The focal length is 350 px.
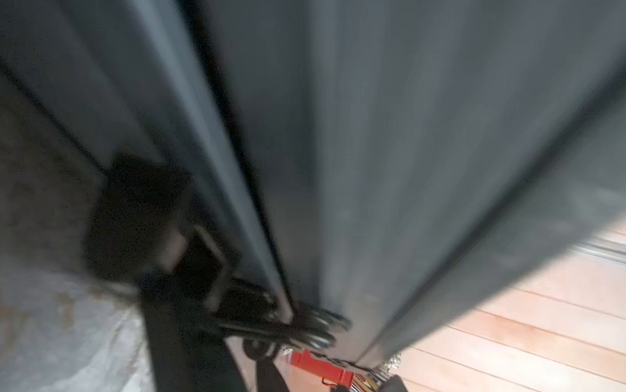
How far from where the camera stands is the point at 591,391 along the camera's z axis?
769 millimetres

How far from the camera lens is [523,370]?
2.571 feet

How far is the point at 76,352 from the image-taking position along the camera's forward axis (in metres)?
0.094

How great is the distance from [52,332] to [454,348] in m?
0.858

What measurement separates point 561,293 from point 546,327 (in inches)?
3.53

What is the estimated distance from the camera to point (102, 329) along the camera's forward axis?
10.4cm

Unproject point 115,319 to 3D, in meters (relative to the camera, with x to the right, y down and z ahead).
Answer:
(-0.066, 0.039, 0.108)

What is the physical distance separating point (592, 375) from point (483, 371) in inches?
8.51

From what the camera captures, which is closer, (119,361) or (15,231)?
(15,231)

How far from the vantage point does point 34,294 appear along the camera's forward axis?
7.7 cm

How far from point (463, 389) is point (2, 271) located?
0.874 meters

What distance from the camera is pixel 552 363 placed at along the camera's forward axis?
2.594ft

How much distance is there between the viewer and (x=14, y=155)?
2.63 inches

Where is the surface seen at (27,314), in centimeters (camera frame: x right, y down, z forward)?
(-7.0, 2.7, 7.6)

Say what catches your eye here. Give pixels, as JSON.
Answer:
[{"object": "black latch", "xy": [138, 218]}]

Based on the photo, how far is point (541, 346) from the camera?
0.806 meters
